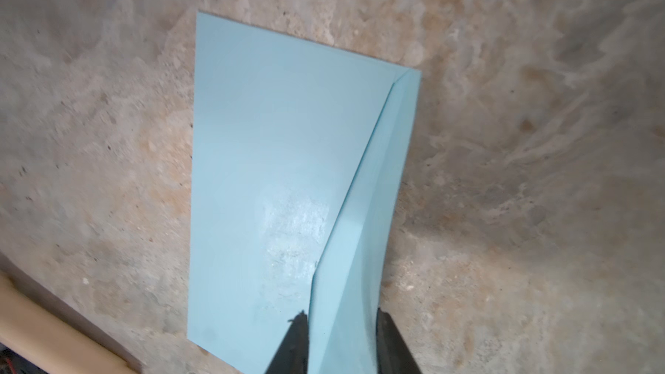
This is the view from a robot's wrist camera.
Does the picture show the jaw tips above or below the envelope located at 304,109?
below
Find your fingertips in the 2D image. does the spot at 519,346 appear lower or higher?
lower
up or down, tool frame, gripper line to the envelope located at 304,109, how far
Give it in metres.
0.064 up
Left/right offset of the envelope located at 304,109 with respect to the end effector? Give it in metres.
0.017 to the left
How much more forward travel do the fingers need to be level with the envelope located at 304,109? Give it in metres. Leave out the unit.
0.063
